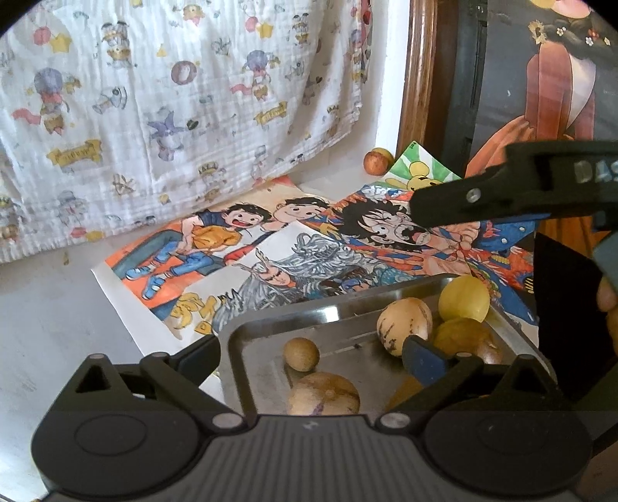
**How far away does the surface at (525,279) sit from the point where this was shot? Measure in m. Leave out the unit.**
0.357

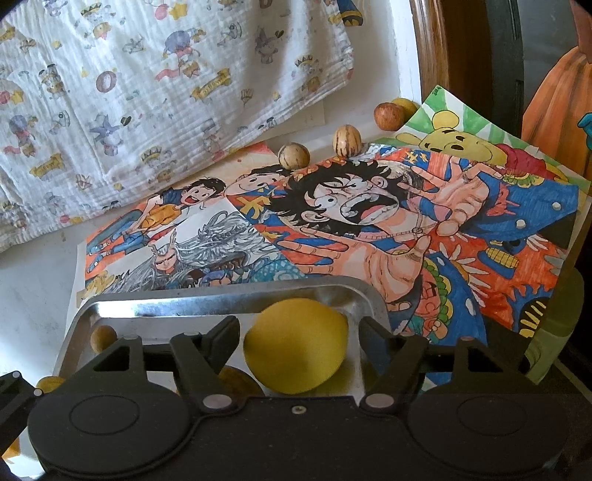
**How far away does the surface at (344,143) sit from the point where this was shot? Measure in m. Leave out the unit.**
0.411

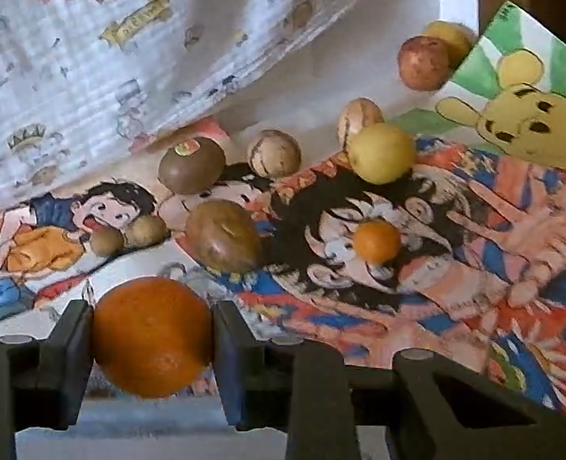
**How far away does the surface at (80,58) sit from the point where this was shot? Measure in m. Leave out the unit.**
0.480

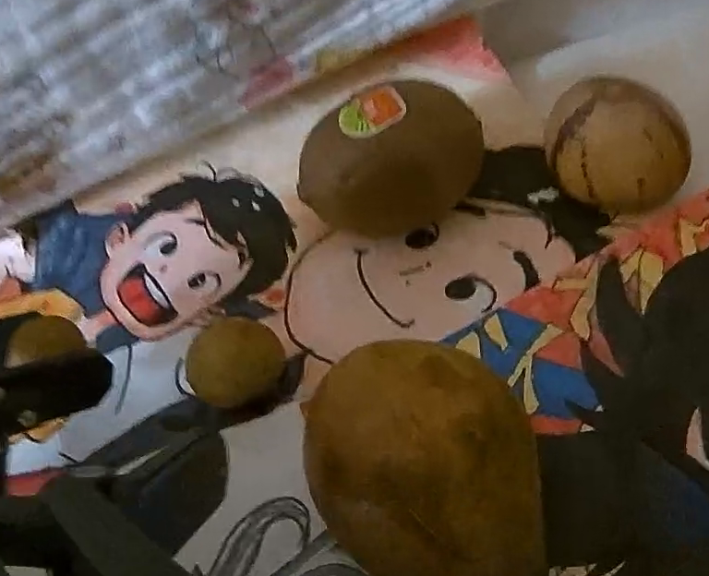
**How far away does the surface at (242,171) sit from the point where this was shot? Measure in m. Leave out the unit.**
0.279

